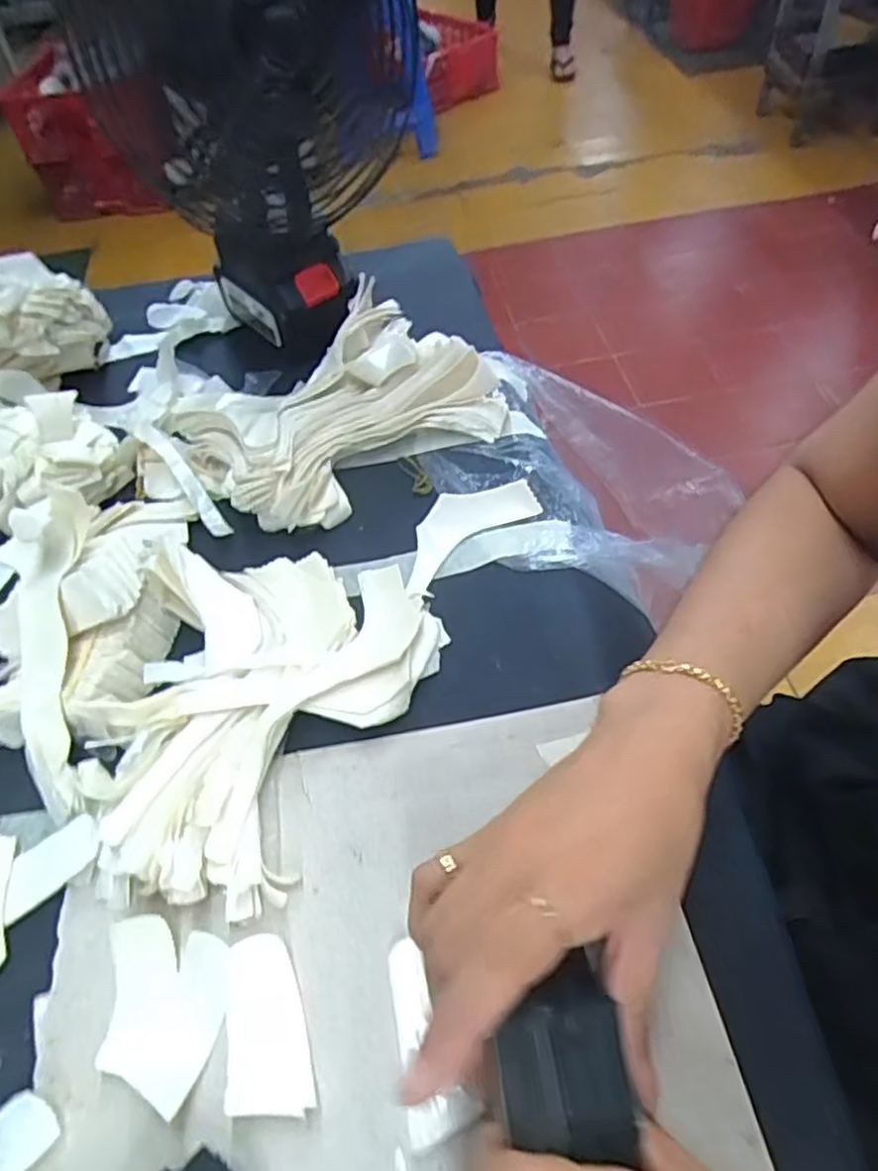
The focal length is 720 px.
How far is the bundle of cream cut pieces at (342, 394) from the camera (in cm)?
48.3
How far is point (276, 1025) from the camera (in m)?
0.278
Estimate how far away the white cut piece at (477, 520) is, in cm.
43.9
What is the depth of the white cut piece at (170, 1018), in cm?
28.3
